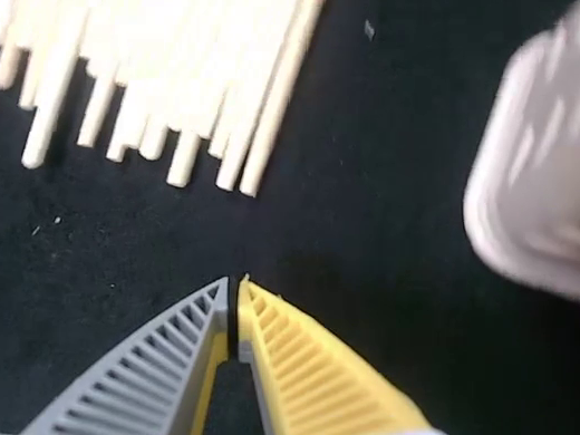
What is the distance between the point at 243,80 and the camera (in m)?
0.156

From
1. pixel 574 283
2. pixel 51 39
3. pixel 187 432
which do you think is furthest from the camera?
pixel 51 39

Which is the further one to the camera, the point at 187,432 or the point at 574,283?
the point at 574,283

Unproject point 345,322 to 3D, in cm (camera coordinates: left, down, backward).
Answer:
(-1.5, 3.0, -14.4)

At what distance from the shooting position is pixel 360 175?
0.492 ft

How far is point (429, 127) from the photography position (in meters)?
0.151

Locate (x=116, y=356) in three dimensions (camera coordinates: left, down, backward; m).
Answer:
(0.034, 0.027, -0.098)

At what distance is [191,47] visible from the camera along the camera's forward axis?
0.521ft

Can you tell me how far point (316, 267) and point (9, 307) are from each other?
96mm

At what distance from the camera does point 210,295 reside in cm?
12.6

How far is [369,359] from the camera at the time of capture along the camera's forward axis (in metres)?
0.142

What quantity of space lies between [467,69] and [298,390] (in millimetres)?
108

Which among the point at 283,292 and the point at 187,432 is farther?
the point at 283,292

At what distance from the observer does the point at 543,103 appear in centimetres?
12.0

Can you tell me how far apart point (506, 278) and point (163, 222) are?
99mm

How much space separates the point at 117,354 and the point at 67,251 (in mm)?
68

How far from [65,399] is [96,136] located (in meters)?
0.096

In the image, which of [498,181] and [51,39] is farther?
[51,39]

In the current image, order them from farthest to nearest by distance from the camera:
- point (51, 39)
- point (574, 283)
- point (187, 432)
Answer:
point (51, 39) > point (574, 283) > point (187, 432)

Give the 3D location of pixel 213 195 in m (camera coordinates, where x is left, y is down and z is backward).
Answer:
(0.023, -0.007, -0.153)

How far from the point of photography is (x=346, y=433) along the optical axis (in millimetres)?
83

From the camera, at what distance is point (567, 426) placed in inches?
5.29

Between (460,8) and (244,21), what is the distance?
0.065 meters
